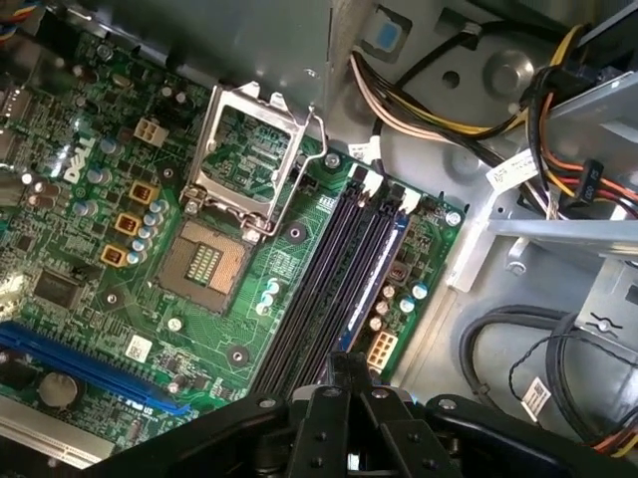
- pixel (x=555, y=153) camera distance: 0.202 meters.
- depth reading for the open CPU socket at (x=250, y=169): 0.211 meters.
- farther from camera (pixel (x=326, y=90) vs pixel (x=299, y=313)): Pixel (x=299, y=313).
